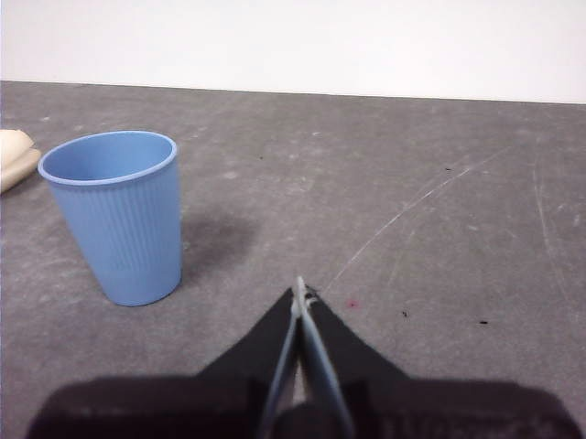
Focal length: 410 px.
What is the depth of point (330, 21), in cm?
65.6
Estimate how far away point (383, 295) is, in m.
0.31
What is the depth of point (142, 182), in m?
0.24
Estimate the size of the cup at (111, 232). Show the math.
True size ≈ 12.2 cm
Opposite edges: (105, 133), (116, 302)
Size in the image = √((116 − 105)² + (302 − 133)²) = 169 px
